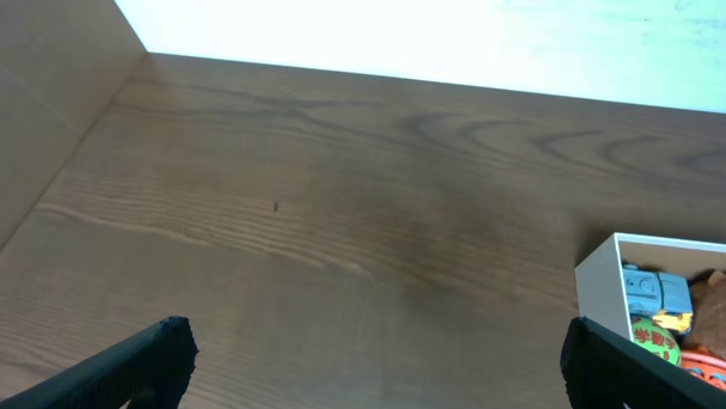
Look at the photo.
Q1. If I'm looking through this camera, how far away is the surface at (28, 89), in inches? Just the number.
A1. 20.9

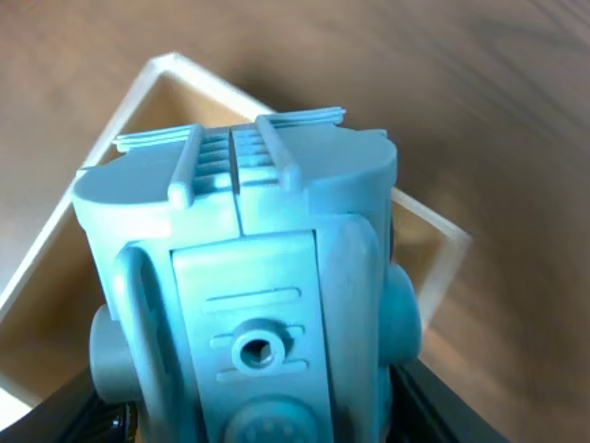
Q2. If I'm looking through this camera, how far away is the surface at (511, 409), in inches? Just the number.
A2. 13.4

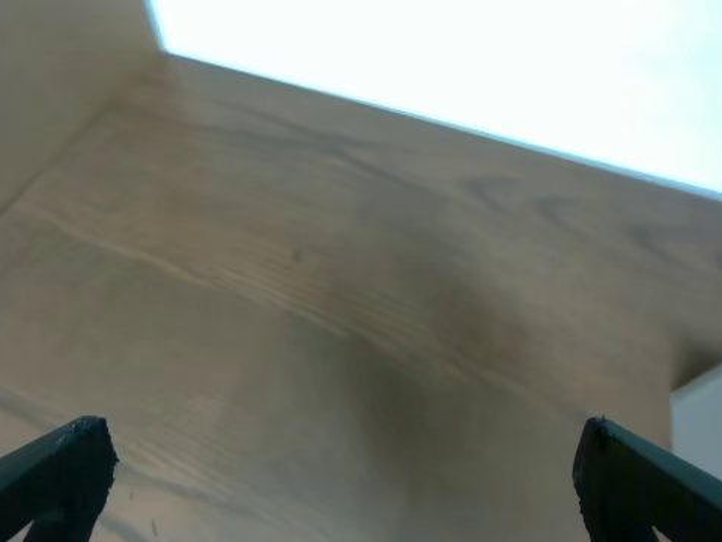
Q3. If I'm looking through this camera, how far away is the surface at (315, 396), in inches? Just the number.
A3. 18.2

